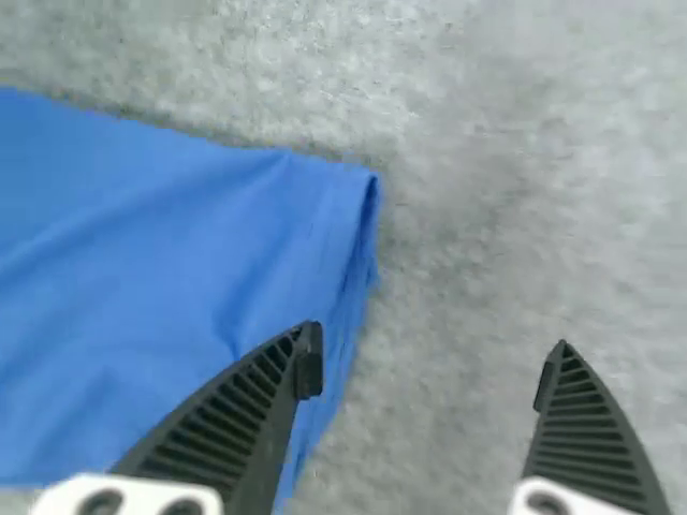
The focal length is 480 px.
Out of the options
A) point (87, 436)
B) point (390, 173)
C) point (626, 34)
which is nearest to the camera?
point (87, 436)

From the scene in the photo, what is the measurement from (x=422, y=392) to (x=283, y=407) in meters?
0.14

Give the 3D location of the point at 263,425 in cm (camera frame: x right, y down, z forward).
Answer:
(-1.8, 3.3, 9.5)

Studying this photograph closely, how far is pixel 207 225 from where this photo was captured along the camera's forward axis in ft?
0.71

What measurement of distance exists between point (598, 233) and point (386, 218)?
0.12m

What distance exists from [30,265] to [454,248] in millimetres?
189

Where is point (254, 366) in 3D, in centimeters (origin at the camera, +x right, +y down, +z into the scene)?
(-2.2, 2.4, 10.7)

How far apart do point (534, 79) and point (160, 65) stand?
18.9 cm

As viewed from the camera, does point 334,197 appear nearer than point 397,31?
Yes

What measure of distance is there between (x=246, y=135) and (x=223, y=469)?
0.573 ft

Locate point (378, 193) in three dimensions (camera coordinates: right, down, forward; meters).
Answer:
(0.012, -0.031, 0.233)

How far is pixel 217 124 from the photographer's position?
0.23 meters

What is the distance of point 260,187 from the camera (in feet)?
0.72

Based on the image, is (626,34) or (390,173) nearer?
(390,173)

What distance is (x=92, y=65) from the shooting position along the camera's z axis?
0.712 feet

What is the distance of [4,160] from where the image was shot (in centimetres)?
20.6

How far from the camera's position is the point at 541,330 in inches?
9.70

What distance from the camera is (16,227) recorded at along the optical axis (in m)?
0.20

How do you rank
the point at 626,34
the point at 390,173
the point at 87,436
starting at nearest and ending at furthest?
the point at 87,436, the point at 390,173, the point at 626,34

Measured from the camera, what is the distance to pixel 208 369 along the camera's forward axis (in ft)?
0.69

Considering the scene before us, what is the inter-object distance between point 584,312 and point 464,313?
2.61 inches

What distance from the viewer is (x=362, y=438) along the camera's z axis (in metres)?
0.23

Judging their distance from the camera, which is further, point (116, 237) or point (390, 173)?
point (390, 173)
